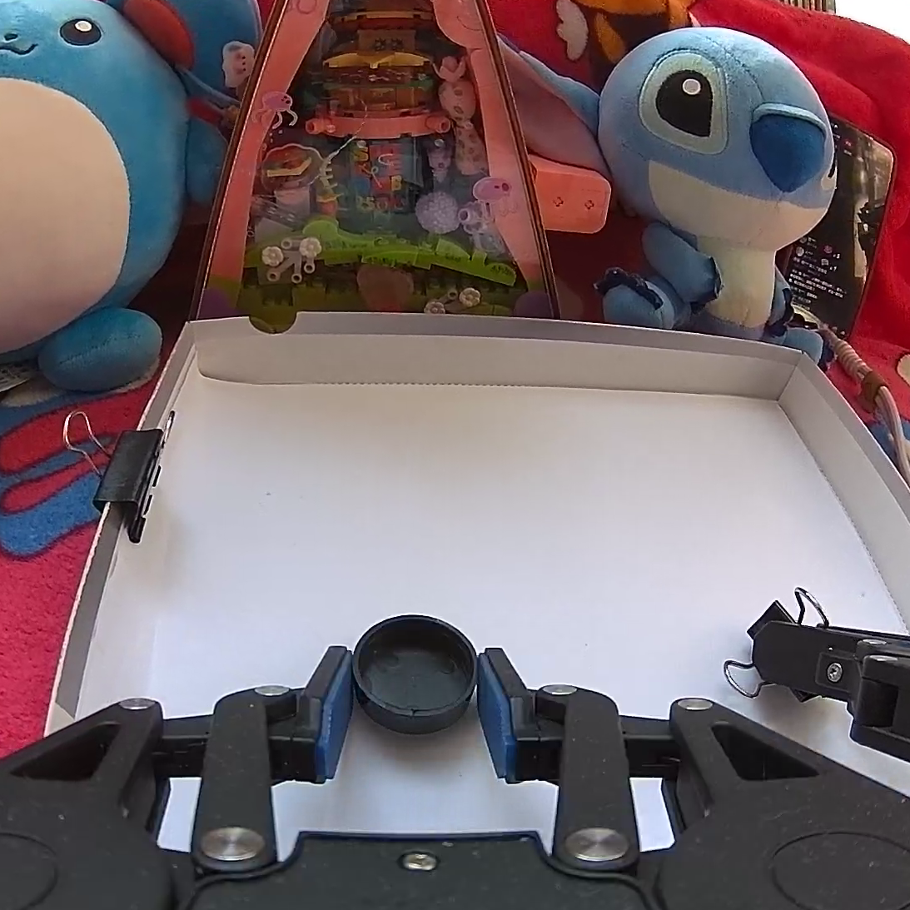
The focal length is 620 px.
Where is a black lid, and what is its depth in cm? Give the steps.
Location: (415, 667)
Endpoints: (414, 615), (414, 733)
Size in pixels = 733 − 615 = 118 px
Physical size ≈ 3.2 cm
Distance from the camera = focal length × physical size / size in pixels = 620 × 3.2 / 118 = 16.8 cm
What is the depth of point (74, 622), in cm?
14.5
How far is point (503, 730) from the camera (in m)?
0.110
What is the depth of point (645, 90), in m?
0.230
